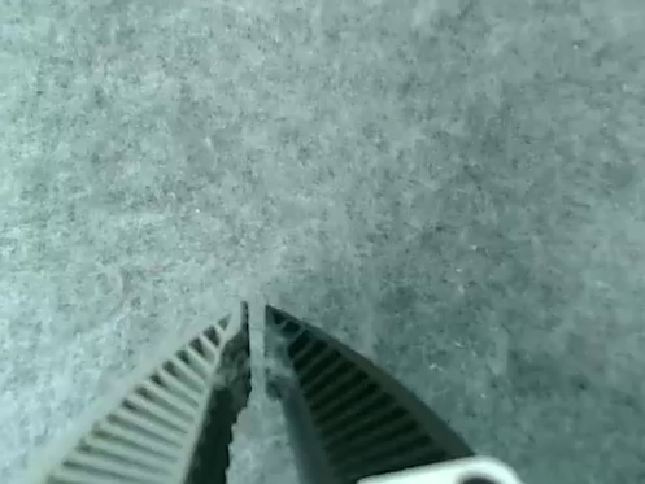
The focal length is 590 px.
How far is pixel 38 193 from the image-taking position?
0.456 ft

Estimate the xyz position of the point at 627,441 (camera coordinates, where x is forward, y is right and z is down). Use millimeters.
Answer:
(128, 63, 41)

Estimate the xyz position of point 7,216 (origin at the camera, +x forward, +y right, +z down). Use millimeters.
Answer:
(138, -75, -6)

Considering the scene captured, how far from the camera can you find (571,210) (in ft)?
0.449

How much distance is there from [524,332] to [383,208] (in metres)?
0.041

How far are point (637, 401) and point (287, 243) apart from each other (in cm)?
8.2

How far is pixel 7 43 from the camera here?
14.6 centimetres

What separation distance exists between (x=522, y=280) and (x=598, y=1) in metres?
0.073

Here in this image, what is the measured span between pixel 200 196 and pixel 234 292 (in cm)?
2.4

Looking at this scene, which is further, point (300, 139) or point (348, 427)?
point (300, 139)

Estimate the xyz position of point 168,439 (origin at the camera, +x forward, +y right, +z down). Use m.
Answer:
(0.086, -0.022, 0.028)

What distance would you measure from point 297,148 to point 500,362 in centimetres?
6.6

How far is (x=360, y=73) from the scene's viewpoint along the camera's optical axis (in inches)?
5.64

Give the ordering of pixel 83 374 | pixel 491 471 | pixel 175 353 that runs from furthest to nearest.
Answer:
pixel 83 374
pixel 175 353
pixel 491 471

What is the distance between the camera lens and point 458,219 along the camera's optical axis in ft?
0.448

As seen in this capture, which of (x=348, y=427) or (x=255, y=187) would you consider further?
(x=255, y=187)

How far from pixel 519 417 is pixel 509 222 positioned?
4.2 centimetres

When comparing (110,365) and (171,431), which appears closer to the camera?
(171,431)

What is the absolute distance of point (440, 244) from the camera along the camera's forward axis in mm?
136

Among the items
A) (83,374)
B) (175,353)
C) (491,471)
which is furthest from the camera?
(83,374)

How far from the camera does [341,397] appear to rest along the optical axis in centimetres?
9.7

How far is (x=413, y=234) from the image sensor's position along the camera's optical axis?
13.6cm

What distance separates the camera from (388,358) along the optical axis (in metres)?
0.131
